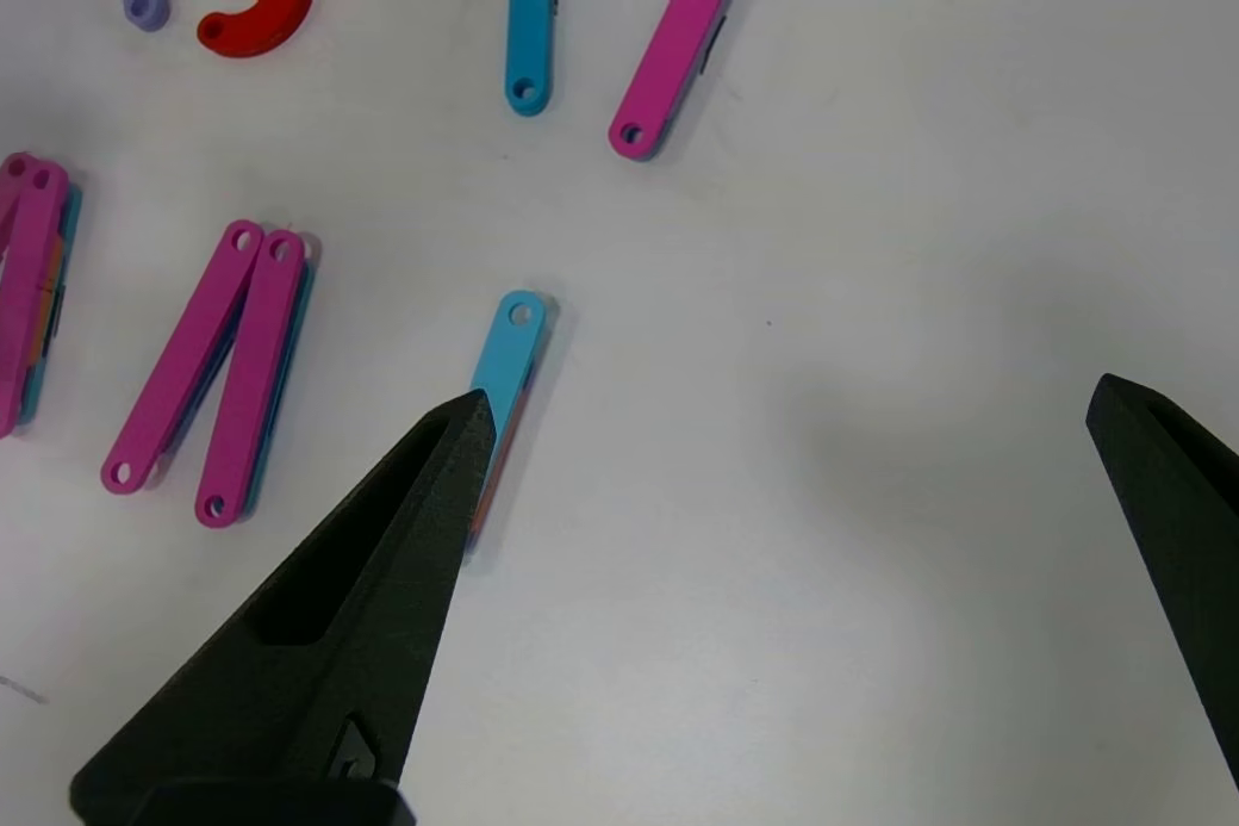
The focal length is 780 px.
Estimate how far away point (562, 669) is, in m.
0.299
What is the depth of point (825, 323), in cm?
30.3
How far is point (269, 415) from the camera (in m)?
0.330
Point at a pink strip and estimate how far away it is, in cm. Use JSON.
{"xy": [168, 391], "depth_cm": 33.0}
